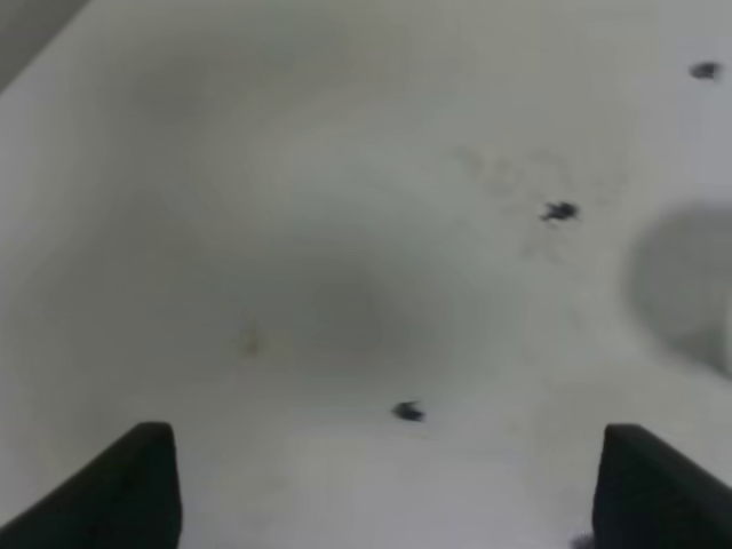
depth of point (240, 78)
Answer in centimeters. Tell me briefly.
In this image, the depth of point (240, 78) is roughly 26.9 cm.
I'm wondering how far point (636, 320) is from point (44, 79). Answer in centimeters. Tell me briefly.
In the real scene, point (44, 79) and point (636, 320) are separated by 23.9 cm, point to point.
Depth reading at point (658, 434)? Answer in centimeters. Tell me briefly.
The z-distance from the camera to point (658, 434) is 23.0 cm.
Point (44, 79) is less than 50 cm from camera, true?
yep
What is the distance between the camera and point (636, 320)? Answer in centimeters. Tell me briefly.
Point (636, 320) appears at a camera distance of 23.8 cm.
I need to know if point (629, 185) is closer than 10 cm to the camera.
nope
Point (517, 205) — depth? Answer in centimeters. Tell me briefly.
Measured from the camera, point (517, 205) is 25.0 cm away.
